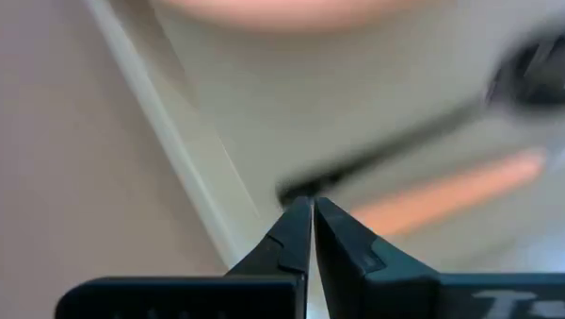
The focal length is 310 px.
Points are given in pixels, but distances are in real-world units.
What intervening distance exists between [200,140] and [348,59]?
0.090 metres

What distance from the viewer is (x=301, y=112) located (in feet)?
0.503

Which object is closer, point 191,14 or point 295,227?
point 295,227

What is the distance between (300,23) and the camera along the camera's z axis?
0.152 metres

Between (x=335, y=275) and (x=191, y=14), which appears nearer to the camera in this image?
(x=335, y=275)

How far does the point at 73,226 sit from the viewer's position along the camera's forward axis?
7.94 inches

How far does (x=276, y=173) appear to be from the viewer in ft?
0.518

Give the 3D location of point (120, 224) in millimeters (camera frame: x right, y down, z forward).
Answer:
(-103, 41, 194)

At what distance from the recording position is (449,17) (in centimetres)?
13.2

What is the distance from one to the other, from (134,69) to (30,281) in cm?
16.6

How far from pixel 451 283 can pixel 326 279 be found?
0.179 ft

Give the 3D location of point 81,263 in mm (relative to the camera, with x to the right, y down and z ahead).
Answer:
(-132, 68, 201)

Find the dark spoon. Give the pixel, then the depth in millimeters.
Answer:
[384, 156], 146 millimeters

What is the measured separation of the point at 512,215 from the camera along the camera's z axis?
0.139 metres

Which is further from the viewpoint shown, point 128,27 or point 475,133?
point 128,27

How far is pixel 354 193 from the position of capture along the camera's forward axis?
6.00 inches

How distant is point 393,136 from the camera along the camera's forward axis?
0.471 feet

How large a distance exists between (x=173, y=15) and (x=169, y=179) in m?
0.091
